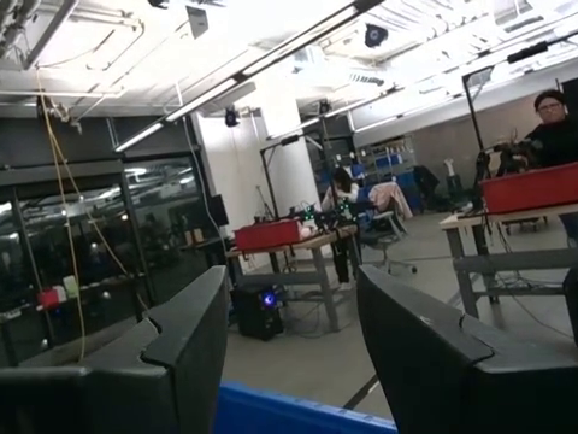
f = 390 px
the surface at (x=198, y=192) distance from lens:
5.84 m
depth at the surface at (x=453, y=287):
3.84 m
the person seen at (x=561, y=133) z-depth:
2.90 m
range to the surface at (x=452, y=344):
0.07 m
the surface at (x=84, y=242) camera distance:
4.80 m
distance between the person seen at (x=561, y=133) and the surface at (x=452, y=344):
3.48 m
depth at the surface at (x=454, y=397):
0.06 m
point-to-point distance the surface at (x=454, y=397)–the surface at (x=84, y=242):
5.41 m
